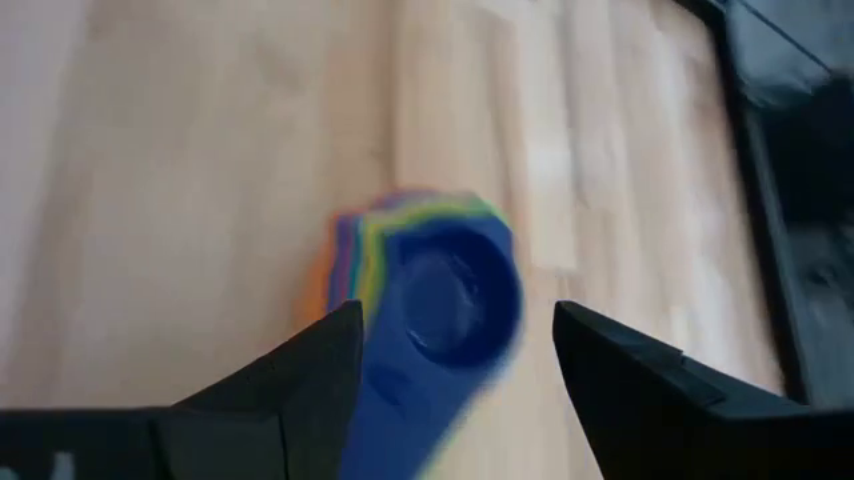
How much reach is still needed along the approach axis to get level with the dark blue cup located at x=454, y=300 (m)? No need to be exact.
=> 0.04 metres.
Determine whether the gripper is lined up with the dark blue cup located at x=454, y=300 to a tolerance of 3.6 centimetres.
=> Yes.
